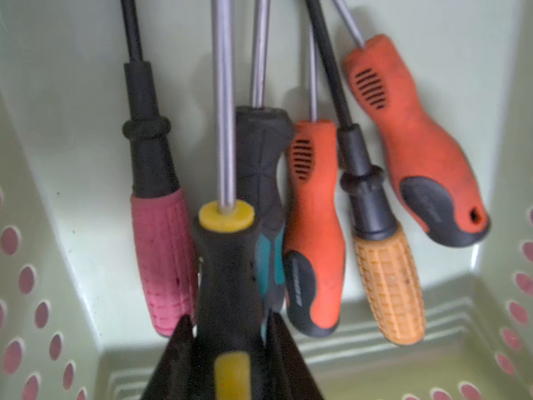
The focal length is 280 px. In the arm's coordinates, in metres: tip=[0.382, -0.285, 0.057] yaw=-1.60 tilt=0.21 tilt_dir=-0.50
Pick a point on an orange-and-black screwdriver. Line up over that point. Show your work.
Orange-and-black screwdriver: at (313, 237)
Where the gripper would land: (233, 319)
Offset right in the picture ≈ 0.033 m
Offset up in the picture ≈ 0.017 m
Picture right, in the arm's axes = (cos(yaw), sin(yaw)) = (cos(-1.60), sin(-1.60)) = (-0.029, -1.000)
Picture up, in the arm's axes = (-sin(yaw), cos(yaw)) = (1.000, -0.029)
Move = offset right · picture right + offset up · picture up = 0.033 · (-0.029, -1.000) + 0.017 · (1.000, -0.029) = (0.016, -0.033) m
Goal = tip + move = (0.382, -0.285) + (0.016, -0.033) = (0.398, -0.318) m
Length of the move = √(0.016² + (-0.033)²) = 0.037 m
Lined up before moving (within 0.02 m)? 0.037 ≥ 0.02, so no
